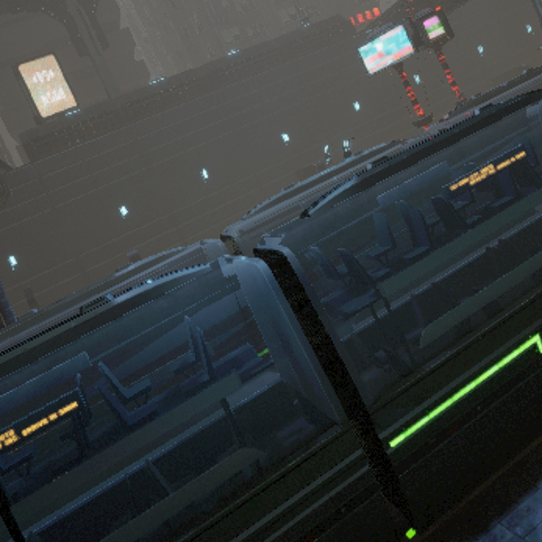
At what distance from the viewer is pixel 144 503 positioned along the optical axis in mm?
9610

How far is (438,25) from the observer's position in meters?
21.0

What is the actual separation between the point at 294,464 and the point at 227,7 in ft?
139

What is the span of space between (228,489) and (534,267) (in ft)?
21.3

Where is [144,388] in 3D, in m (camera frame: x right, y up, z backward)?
(-2.08, -1.81, -8.63)

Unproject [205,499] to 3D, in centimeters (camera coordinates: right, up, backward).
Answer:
(-112, -370, -924)

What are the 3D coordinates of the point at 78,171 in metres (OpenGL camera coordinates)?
(-11.44, 6.06, -28.89)

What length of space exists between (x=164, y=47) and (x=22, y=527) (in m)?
50.4

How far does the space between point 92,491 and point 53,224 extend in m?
19.4

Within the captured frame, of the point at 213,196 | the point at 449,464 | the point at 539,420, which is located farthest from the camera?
the point at 213,196

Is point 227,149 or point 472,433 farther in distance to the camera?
point 227,149

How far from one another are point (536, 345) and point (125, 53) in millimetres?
40963

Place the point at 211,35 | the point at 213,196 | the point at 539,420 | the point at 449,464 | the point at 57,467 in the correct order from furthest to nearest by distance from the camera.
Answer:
the point at 211,35 > the point at 213,196 > the point at 539,420 > the point at 449,464 > the point at 57,467

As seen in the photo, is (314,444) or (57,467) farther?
(314,444)

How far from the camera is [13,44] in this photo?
3646 centimetres

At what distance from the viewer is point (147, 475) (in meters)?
9.59

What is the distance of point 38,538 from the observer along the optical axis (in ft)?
28.5

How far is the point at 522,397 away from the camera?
8.88 meters

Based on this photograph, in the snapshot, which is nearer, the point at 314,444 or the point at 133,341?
the point at 314,444

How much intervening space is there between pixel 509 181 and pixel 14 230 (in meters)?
26.8

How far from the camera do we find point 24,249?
2859 centimetres

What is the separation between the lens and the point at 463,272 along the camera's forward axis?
37.5ft

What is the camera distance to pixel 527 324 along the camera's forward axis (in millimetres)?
8803
